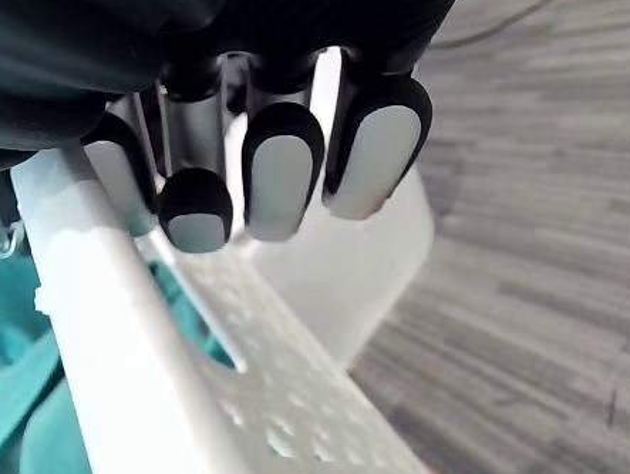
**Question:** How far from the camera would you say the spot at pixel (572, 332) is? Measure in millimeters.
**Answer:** 642 mm

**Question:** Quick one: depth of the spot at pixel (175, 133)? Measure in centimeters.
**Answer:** 12.1 cm

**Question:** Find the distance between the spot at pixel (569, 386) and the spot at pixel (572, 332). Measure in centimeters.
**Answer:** 7.9 cm

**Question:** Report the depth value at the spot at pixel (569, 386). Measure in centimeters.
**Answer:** 59.9 cm

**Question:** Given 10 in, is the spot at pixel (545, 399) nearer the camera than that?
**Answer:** no

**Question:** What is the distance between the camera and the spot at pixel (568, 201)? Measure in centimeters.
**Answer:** 77.5 cm

